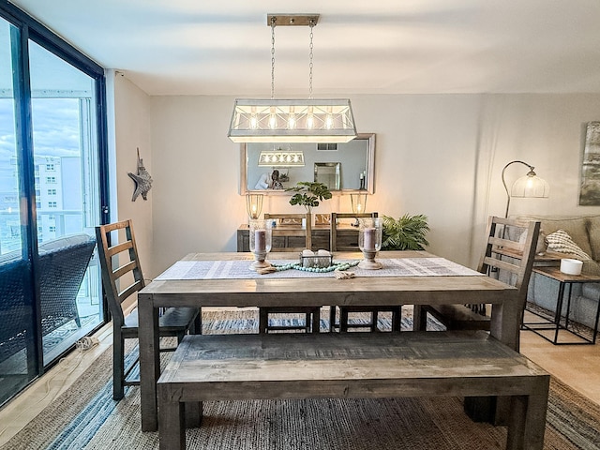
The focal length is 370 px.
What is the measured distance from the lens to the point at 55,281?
8.05ft

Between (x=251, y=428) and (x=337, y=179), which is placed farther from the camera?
(x=337, y=179)

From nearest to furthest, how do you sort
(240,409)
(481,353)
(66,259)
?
(481,353) < (240,409) < (66,259)

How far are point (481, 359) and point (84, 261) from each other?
8.86 ft

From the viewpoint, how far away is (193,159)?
422 centimetres

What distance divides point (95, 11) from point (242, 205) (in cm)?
239

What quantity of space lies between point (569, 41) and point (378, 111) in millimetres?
1858

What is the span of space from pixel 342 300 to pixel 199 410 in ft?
2.95

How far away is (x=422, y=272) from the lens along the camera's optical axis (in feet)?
6.75

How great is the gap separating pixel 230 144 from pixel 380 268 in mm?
2683

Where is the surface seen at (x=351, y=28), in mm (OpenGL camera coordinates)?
(331, 1274, -2381)

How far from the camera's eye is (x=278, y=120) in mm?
2266

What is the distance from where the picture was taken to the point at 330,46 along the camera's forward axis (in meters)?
2.70

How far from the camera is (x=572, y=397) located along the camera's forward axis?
211 cm

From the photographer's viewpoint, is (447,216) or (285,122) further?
(447,216)

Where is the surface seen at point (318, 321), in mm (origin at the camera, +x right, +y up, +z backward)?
(123, -646, -2467)

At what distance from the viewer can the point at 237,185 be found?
167 inches

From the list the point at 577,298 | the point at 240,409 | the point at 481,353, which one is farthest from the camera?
the point at 577,298

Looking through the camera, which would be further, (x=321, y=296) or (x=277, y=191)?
(x=277, y=191)

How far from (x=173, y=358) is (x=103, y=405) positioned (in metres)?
0.80

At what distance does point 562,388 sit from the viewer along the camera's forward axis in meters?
2.21

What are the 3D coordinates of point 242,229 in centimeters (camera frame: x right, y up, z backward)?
(-60, -4, -379)

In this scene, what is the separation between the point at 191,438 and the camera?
1.74 meters
